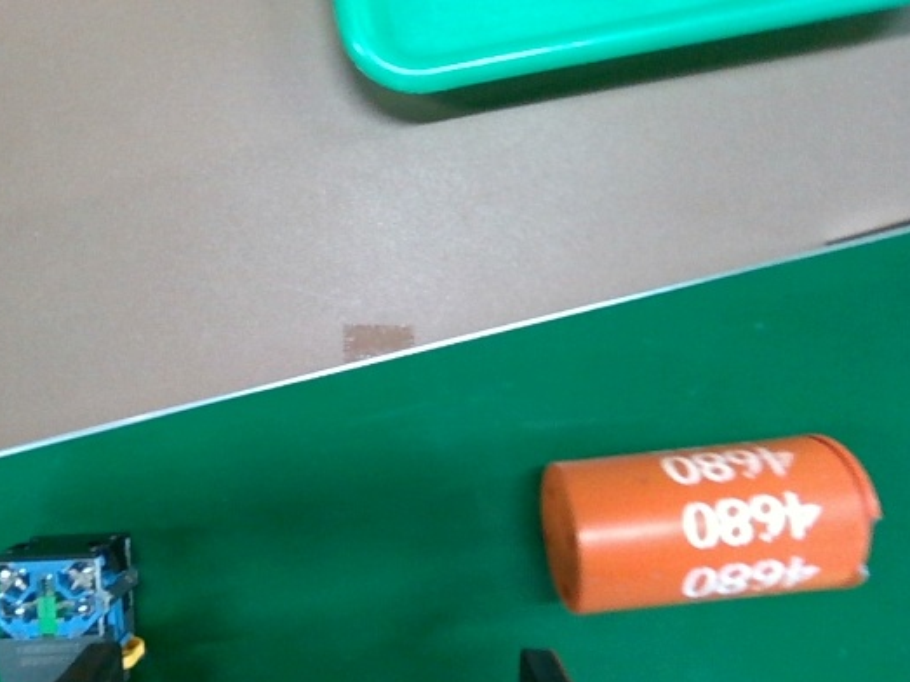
1. If this photo were mirrored left to right, would the orange cylinder at (762,517) end up on the left half?
yes
2. Scanning this image left to right, as in English, would you reach the orange cylinder at (762,517) before or after the centre?
after
